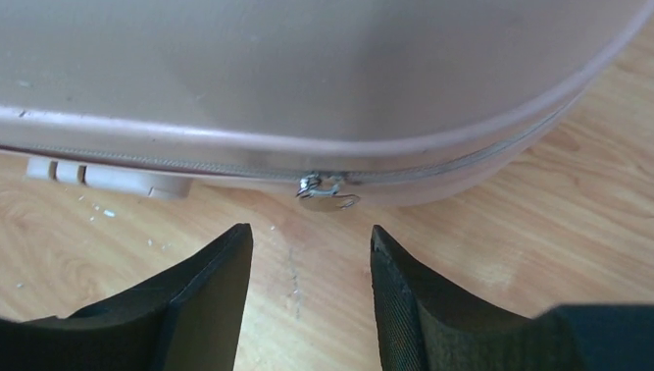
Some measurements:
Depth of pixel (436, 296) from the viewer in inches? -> 3.4
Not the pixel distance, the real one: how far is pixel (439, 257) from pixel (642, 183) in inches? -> 4.4
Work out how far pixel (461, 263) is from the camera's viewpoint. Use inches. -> 8.9
